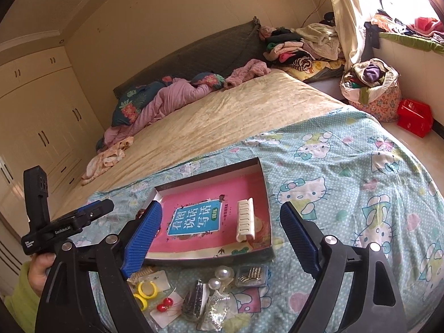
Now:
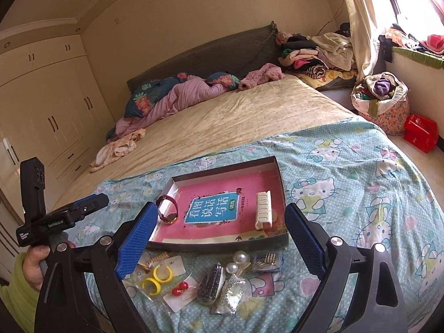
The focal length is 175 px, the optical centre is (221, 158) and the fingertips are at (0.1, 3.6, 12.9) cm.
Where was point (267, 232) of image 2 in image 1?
[251, 243]
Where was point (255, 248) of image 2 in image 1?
[240, 261]
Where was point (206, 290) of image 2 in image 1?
[189, 306]
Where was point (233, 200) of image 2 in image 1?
[215, 209]
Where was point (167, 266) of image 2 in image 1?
[151, 282]
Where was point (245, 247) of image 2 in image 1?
[230, 260]
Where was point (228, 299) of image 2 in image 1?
[212, 317]
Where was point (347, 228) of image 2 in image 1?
[341, 234]
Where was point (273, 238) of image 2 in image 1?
[257, 251]
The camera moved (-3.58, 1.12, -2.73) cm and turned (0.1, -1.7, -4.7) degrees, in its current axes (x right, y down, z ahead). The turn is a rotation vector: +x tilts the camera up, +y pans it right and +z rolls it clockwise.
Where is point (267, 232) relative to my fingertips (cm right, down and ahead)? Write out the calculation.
In image 1: (251, 243)
Lens distortion: too large to triangulate
Depth ≈ 27.7 cm
Right of the camera ≈ 8.0 cm
Down from the camera ≈ 12.9 cm
From the fingertips = (right, down, depth) − fingertips = (8.0, 12.9, 27.7) − (0.1, 3.6, 12.9) = (7.9, 9.3, 14.8) cm
Between the fingers? no
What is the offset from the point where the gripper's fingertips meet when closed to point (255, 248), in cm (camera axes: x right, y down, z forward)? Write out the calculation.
In image 1: (240, 261)
Lens distortion: too large to triangulate
Depth ≈ 25.1 cm
Right of the camera ≈ 5.6 cm
Down from the camera ≈ 14.6 cm
From the fingertips = (right, down, depth) − fingertips = (5.6, 14.6, 25.1) − (0.1, 3.6, 12.9) = (5.5, 11.0, 12.2) cm
Between the fingers? no
